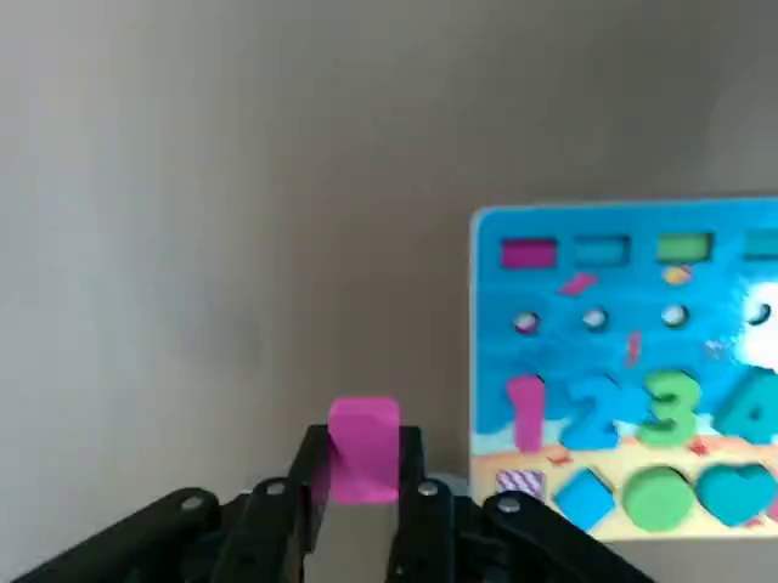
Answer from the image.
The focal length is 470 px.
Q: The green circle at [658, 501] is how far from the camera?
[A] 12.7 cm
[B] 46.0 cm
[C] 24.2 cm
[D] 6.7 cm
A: C
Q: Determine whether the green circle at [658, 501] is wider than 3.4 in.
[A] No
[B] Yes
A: A
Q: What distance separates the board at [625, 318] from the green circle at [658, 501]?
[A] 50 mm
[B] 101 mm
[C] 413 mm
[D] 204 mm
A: B
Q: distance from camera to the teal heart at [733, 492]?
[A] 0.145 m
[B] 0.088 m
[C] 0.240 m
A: C
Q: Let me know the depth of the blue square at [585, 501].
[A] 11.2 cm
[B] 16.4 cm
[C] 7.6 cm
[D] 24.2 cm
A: D
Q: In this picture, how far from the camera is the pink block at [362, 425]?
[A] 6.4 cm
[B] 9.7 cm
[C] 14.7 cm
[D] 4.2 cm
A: C
